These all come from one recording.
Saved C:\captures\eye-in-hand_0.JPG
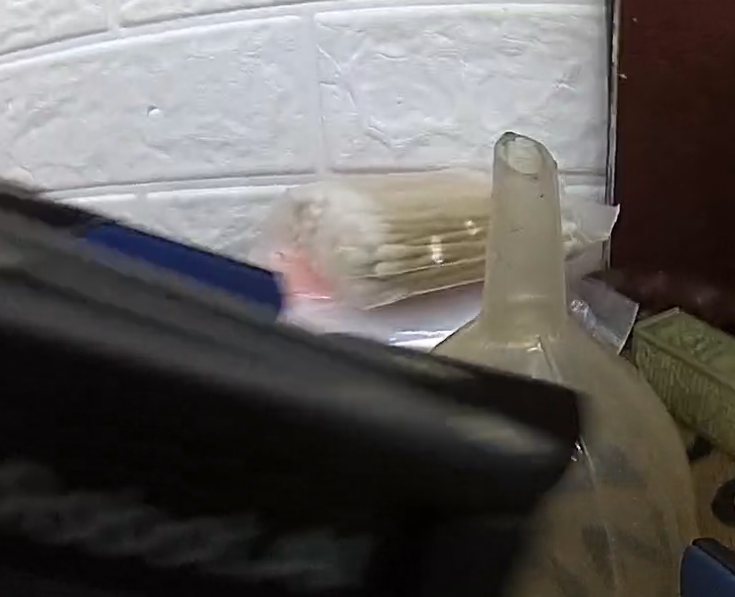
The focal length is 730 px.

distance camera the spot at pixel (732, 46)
9.2 inches.
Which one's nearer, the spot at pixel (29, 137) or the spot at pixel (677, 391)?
The spot at pixel (677, 391).
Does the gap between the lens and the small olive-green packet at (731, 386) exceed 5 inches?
Yes.
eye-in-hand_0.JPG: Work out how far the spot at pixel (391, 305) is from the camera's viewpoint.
8.7 inches.
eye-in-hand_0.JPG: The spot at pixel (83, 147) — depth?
13.6 inches.
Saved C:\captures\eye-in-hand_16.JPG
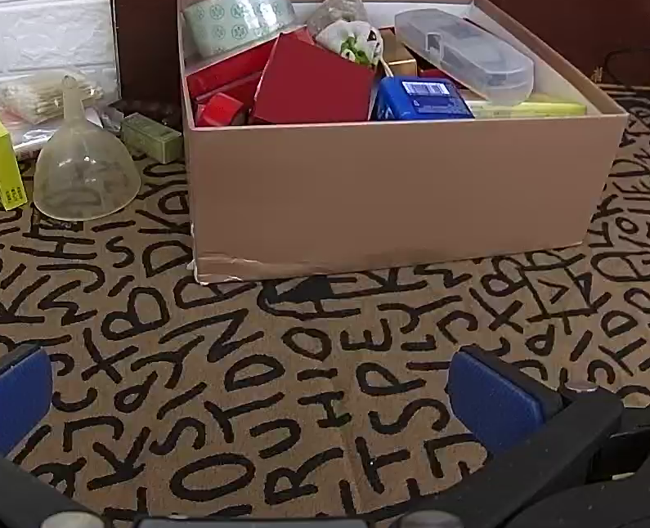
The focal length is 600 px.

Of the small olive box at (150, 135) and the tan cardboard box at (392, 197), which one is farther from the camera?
The small olive box.
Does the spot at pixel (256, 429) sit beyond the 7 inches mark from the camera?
Yes.
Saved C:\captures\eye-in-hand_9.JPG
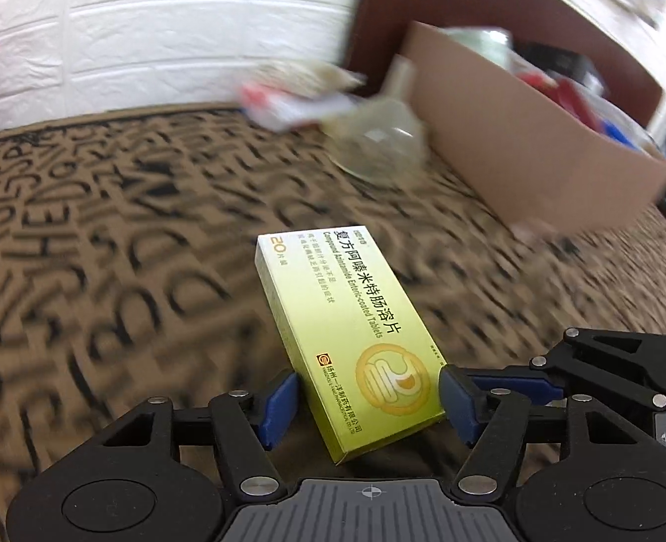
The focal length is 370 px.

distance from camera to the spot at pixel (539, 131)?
9.8 inches.
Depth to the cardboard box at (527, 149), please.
10.4 inches.
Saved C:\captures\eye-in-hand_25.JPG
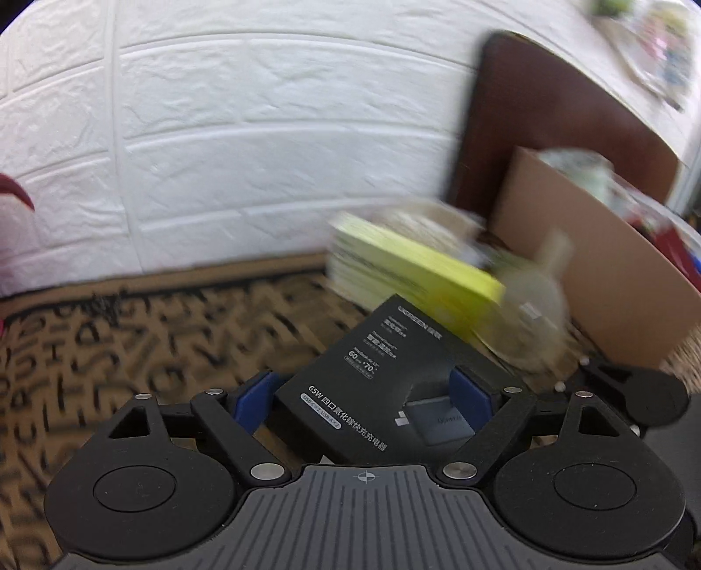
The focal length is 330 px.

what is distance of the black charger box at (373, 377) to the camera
5.4 inches.
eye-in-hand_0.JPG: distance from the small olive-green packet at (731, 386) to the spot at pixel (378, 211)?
4.5 inches.
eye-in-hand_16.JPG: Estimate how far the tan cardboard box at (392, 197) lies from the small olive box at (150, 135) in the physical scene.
9.2 inches.
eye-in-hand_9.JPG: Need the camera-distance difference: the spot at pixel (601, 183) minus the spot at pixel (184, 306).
3.3 inches.
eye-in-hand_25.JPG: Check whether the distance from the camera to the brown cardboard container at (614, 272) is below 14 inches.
Yes.
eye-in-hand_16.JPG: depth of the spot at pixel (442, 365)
14.3 inches.
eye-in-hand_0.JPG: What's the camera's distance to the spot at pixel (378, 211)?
8.8 inches.
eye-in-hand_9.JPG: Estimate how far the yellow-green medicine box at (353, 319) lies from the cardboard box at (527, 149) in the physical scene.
8.6 inches.
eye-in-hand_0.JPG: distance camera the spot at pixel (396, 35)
11.2 inches.
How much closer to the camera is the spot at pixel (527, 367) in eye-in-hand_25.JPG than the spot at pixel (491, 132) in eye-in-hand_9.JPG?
2.4 inches.
